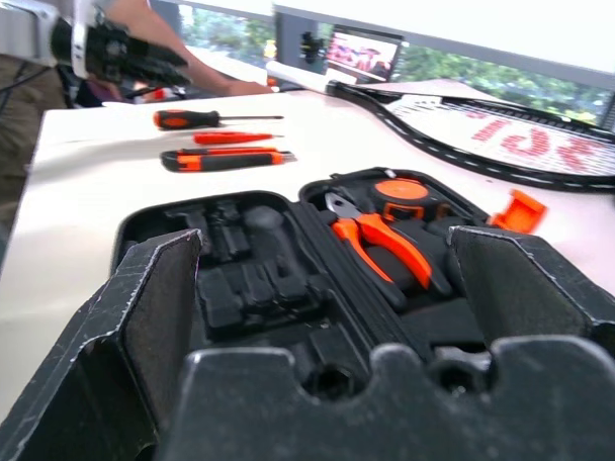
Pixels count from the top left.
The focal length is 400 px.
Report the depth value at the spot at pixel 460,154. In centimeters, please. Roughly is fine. 49cm
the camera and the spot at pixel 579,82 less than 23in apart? no
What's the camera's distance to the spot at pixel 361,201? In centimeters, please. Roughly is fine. 37cm
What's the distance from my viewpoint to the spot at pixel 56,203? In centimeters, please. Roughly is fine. 38cm
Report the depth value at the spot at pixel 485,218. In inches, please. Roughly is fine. 13in
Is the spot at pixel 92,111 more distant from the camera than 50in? no
